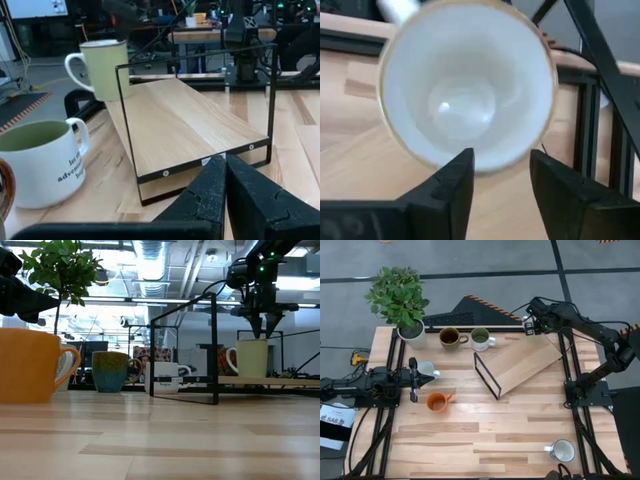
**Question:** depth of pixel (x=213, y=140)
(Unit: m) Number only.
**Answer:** 0.397

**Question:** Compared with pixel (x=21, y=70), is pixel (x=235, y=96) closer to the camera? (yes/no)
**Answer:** Yes

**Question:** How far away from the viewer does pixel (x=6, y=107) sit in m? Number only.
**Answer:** 3.809

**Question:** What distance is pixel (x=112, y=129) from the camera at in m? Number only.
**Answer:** 0.588

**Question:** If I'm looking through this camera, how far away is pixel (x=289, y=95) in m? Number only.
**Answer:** 0.647

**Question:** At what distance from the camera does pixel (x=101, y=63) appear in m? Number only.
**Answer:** 0.560

